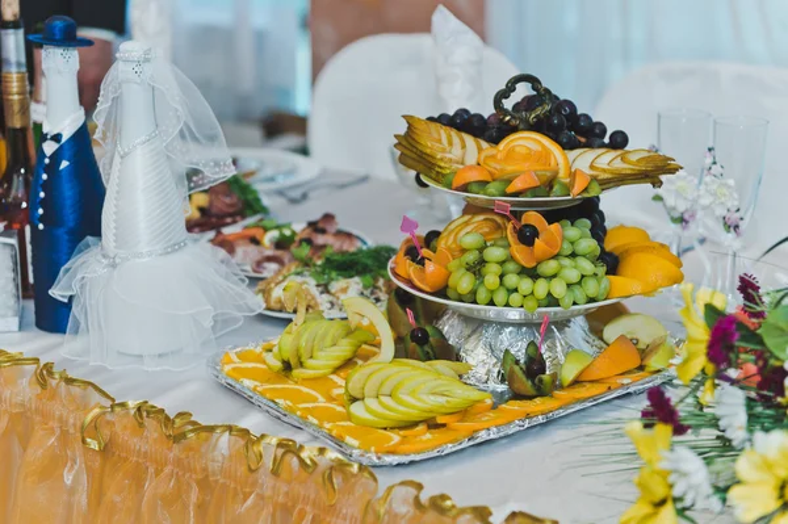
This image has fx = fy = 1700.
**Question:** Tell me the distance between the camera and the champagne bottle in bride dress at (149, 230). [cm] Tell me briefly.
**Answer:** Looks like 174cm.

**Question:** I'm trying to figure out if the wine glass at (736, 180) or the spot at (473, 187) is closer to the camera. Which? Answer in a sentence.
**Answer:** The spot at (473, 187) is nearer the lens.

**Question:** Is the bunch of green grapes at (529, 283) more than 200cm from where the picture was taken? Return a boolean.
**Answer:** false

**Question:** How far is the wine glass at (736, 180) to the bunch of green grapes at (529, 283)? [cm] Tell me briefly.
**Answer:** Best guess: 40cm.

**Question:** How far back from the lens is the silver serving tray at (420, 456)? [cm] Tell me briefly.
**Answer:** 148cm.

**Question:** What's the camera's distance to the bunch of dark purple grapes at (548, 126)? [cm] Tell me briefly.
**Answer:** Roughly 170cm from the viewpoint.

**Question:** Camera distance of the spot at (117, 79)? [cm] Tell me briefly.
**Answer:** Somewhere near 173cm.

